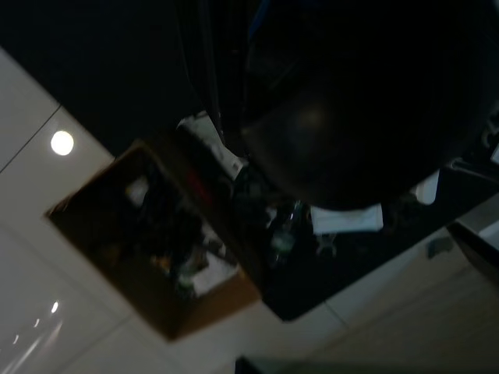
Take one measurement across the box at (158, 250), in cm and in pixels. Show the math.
Actual span: about 31.7 cm
Opposite edges: (114, 286), (228, 196)
Span in pixels = sqrt((228 - 114)^2 + (286 - 196)^2) = 145 px
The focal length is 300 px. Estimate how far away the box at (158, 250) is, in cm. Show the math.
Distance from the camera = focal length * actual span / span in pixels = 300 * 31.7 / 145 = 65.6 cm
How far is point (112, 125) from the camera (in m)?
0.700
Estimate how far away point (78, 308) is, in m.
0.871
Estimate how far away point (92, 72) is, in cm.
66.3
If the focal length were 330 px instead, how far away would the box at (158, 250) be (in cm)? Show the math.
Distance from the camera = focal length * actual span / span in pixels = 330 * 31.7 / 145 = 72.1 cm
